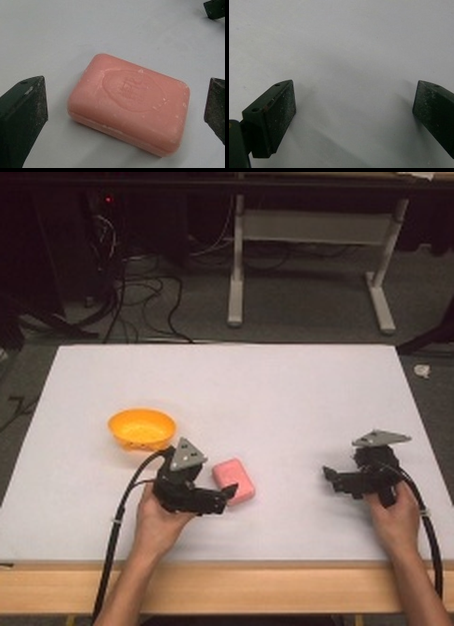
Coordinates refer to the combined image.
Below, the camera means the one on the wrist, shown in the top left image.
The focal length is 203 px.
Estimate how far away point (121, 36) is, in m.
0.209
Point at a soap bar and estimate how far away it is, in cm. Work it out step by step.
Pixel: (129, 102)
Endpoints: (79, 80), (184, 124)
Size in the image = √((184 - 79)² + (124 - 80)²) = 114 px
Actual size ≈ 7.5 cm
Depth = focal length · actual size / size in the image = 203 · 7.5 / 114 = 13.4 cm
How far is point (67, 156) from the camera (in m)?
0.134
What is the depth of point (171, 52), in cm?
20.2
